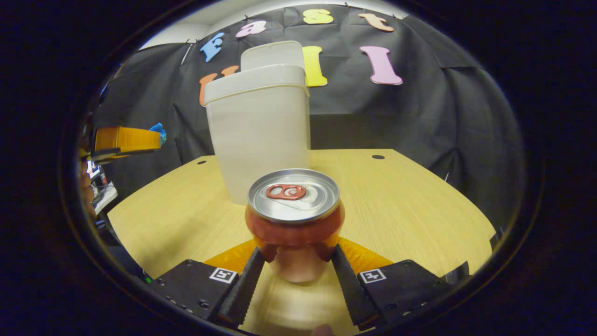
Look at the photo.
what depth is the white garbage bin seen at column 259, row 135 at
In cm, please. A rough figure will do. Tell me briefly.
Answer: Somewhere near 24 cm.
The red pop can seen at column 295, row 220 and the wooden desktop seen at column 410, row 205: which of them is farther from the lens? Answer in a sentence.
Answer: The farther one is the wooden desktop.
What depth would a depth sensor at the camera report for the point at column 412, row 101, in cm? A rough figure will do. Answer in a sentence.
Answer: The depth is 48 cm.
